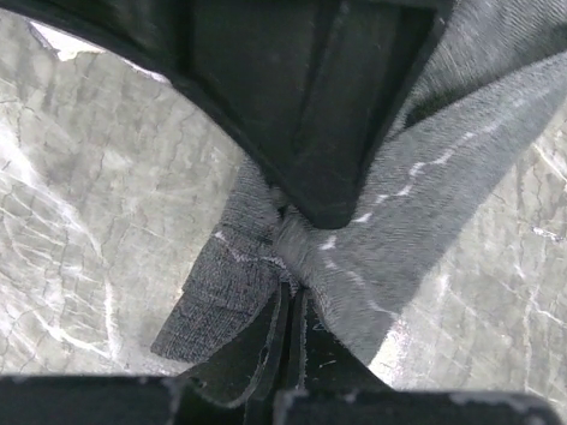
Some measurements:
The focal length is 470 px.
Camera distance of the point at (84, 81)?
19.2 centimetres.
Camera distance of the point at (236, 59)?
11.3 centimetres.
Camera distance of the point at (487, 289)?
19.4 centimetres.
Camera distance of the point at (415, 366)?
19.1 centimetres.
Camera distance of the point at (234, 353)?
9.2 centimetres.
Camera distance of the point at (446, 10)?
10.1 centimetres.
